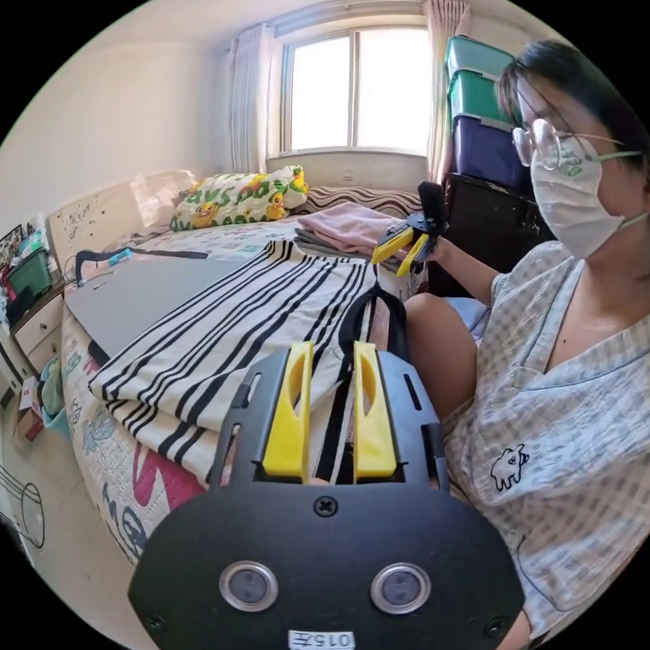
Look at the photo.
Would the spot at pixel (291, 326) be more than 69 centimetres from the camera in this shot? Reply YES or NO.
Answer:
NO
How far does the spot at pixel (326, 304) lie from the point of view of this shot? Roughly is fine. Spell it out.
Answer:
Forty-five centimetres
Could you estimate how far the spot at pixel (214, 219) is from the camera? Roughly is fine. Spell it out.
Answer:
One hundred fifty-four centimetres
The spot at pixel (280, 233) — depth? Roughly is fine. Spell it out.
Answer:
One hundred ten centimetres
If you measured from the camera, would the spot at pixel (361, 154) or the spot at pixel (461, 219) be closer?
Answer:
The spot at pixel (461, 219)
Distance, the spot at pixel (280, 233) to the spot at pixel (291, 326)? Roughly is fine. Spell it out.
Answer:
Ninety centimetres
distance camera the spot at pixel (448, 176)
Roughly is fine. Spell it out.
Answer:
Ninety-five centimetres
